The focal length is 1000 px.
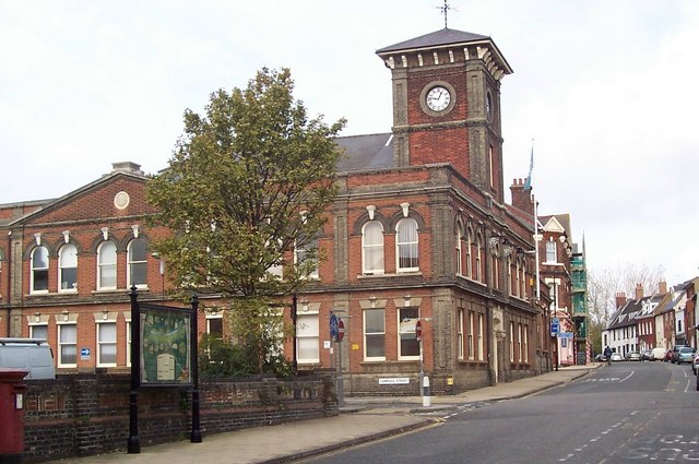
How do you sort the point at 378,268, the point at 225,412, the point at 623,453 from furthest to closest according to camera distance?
1. the point at 378,268
2. the point at 225,412
3. the point at 623,453

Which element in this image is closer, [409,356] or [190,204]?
[190,204]

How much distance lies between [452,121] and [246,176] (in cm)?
2561

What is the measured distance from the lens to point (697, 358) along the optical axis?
141 ft

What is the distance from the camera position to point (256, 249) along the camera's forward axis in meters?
26.3

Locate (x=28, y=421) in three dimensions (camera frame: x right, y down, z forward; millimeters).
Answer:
(-5056, 2998, 15836)

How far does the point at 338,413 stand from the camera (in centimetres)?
2822

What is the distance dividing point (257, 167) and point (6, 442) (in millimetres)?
14564

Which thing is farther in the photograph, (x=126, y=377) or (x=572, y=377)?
(x=572, y=377)

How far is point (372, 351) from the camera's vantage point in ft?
139

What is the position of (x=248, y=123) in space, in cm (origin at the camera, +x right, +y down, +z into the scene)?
(-272, -291, 2705)

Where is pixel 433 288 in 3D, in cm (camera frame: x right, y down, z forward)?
(347, 236, 4175)

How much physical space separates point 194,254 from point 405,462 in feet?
40.0

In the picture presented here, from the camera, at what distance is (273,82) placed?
2788 cm

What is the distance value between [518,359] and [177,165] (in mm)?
32685

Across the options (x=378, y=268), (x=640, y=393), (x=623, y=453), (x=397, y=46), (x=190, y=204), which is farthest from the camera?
(x=397, y=46)

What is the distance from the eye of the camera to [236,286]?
2744 cm

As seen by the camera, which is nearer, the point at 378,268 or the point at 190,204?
the point at 190,204

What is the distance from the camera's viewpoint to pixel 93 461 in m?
16.4

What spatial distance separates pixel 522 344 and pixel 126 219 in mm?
24587

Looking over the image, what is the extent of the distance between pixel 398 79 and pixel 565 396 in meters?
21.2

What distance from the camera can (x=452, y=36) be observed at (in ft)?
169

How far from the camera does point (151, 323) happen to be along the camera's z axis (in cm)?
1903
